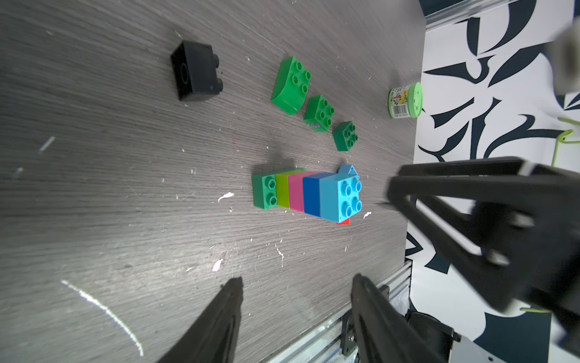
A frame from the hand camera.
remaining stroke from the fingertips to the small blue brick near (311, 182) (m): 0.09
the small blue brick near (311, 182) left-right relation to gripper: right
